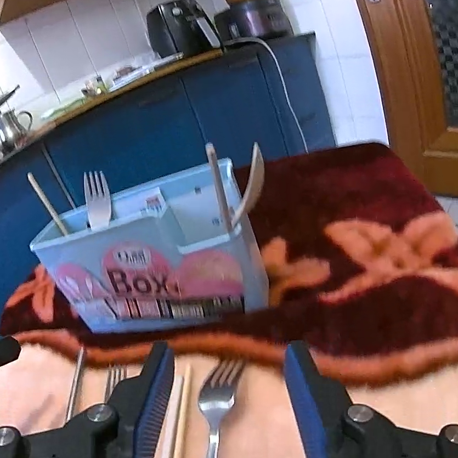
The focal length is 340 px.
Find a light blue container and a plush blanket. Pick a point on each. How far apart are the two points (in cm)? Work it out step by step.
Light blue container: pixel (163, 266), depth ≈ 25.0 cm
Plush blanket: pixel (370, 273), depth ≈ 27.6 cm
Offset across the image ≈ 17.3 cm
Depth offset = 27.6 − 25.0 = 2.6 cm
Distance = √(offset across the image² + depth offset²) = √(17.3² + 2.6²) = 17.5 cm
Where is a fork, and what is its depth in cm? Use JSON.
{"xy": [218, 390], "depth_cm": 20.1}
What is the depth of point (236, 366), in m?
0.225
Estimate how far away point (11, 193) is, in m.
0.673
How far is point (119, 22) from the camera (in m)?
1.138
